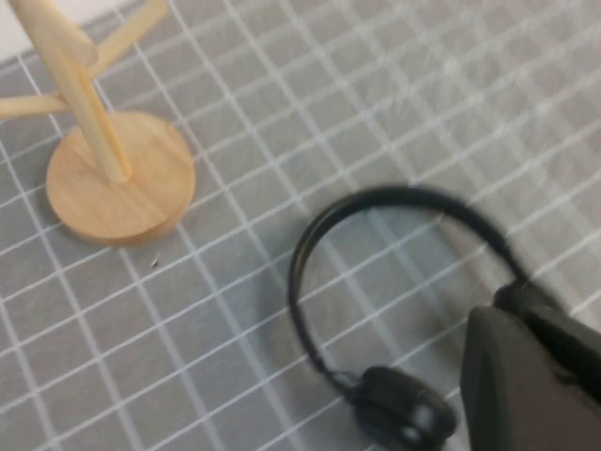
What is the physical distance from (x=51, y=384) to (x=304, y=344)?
0.556 ft

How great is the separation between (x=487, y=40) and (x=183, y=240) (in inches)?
12.97

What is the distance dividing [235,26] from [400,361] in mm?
335

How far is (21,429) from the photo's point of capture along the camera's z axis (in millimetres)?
367

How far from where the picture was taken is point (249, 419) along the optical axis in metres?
0.371

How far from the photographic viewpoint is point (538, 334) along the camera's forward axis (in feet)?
0.341

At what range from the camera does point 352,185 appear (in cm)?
45.2

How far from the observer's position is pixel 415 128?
0.478m

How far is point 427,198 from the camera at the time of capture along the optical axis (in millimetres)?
437

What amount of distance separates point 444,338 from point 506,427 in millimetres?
335

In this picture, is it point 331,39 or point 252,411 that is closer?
point 252,411

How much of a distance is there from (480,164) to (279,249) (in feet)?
0.584

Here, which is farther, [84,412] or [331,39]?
[331,39]

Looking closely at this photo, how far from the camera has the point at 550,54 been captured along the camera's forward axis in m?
0.516

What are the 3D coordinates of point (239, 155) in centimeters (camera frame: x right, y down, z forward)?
(-4.5, -6.3, 46.4)

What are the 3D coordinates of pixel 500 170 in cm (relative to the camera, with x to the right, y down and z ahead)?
(16.5, -5.0, 45.9)

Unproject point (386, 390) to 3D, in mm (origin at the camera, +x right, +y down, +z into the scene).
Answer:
(55, 94, 341)

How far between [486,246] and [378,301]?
9.4 centimetres

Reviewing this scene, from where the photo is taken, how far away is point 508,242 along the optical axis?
40.9 cm

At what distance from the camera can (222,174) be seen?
0.456 m
